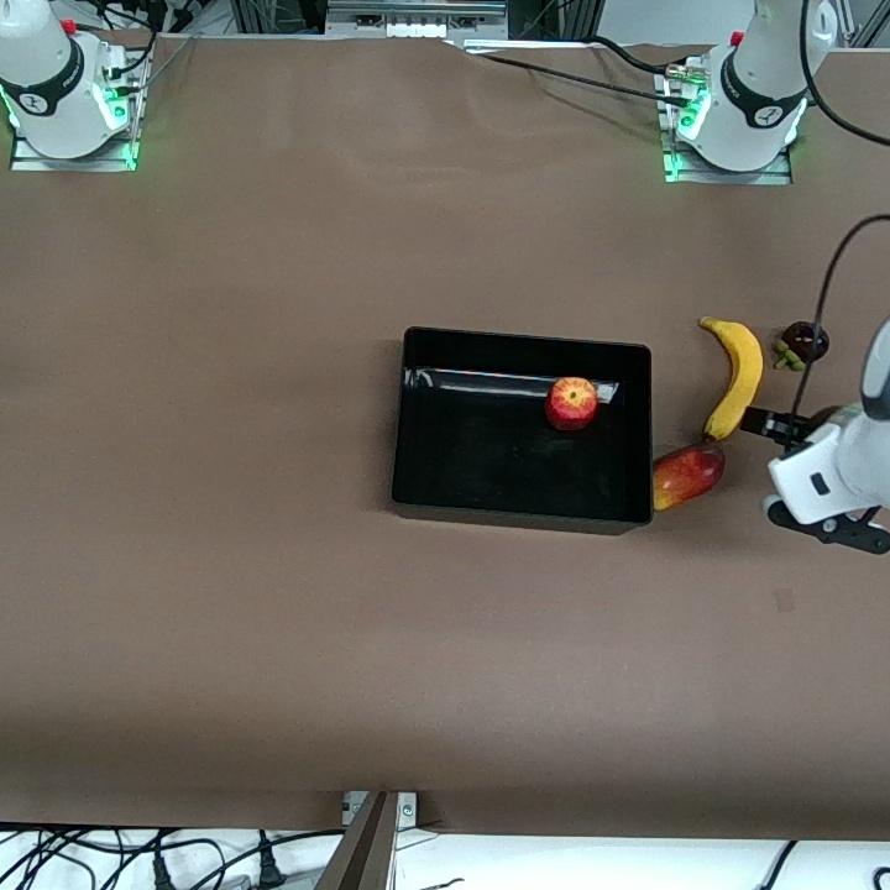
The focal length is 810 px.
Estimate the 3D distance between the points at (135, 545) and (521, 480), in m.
0.522
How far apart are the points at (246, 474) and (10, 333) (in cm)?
41.2
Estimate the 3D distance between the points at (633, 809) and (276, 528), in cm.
56.1
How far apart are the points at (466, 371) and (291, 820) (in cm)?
62.6
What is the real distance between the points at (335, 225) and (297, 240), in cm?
6.2
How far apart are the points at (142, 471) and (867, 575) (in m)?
0.973
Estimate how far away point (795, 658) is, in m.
1.021
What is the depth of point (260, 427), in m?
1.124
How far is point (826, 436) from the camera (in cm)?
71.6
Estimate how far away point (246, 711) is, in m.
1.000
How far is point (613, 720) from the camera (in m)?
0.997
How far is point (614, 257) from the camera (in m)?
1.207
